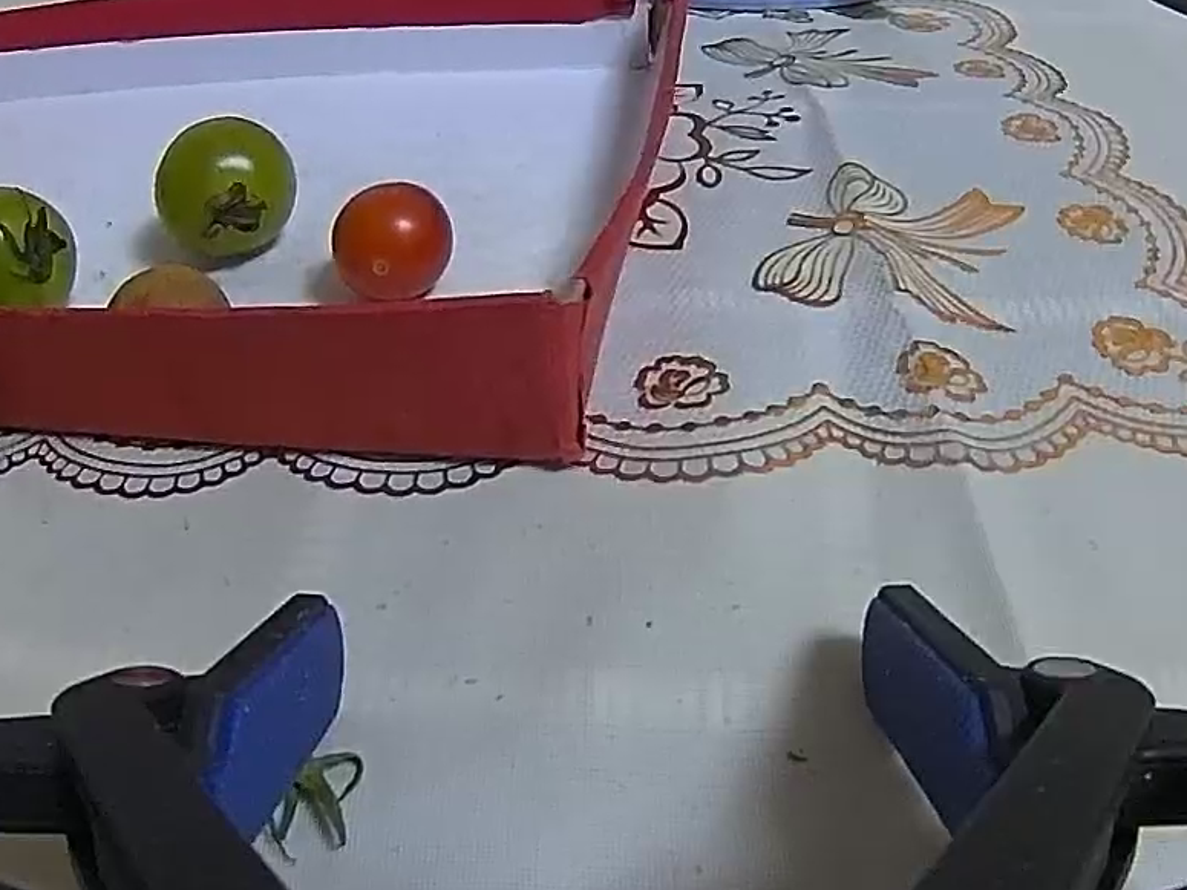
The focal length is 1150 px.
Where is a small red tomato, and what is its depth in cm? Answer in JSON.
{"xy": [391, 238], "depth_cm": 23.8}
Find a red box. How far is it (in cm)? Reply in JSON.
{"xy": [519, 92], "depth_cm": 33.9}
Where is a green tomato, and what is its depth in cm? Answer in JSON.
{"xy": [0, 244], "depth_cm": 23.1}
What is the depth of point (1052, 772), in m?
0.07
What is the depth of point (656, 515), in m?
0.19
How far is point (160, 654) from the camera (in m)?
0.17
